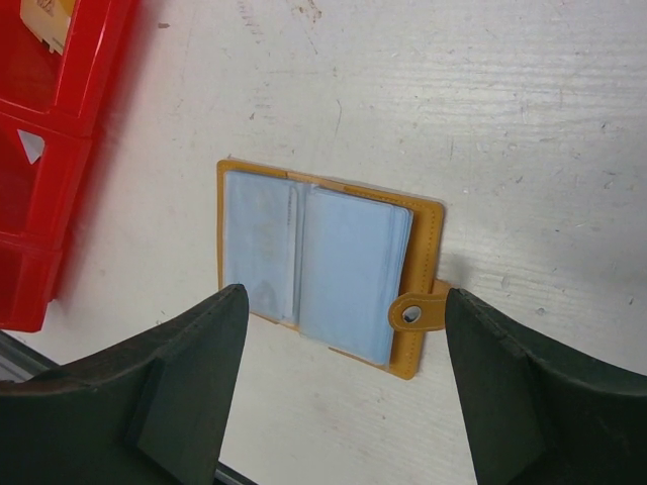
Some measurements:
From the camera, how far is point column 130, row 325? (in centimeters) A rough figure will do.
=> 42
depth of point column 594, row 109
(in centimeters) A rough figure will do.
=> 18
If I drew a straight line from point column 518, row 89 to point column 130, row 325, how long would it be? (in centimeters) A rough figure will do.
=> 38
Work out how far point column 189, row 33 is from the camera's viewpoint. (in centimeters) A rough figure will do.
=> 30
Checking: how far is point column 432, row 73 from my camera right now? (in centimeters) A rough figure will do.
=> 21
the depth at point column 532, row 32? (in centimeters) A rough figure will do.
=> 18
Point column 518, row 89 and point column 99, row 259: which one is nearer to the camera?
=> point column 518, row 89
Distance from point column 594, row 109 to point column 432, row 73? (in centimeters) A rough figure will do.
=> 8
